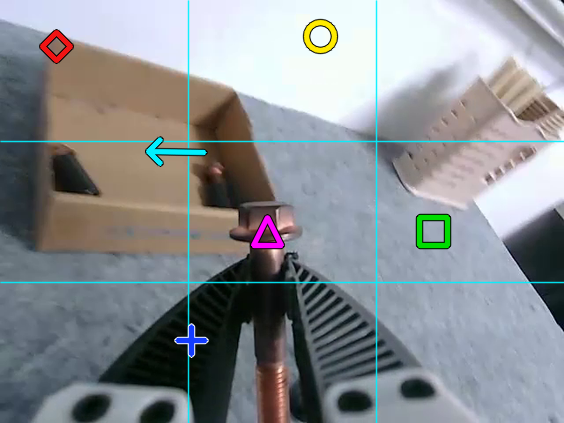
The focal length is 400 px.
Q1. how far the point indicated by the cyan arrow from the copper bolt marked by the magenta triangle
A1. 10.1 inches

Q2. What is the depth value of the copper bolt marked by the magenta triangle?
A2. 4.3 inches

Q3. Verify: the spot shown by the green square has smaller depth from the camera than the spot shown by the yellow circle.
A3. no

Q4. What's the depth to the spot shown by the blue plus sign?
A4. 3.7 inches

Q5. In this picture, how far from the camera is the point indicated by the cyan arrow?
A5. 13.2 inches

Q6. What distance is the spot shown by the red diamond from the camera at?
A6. 11.3 inches

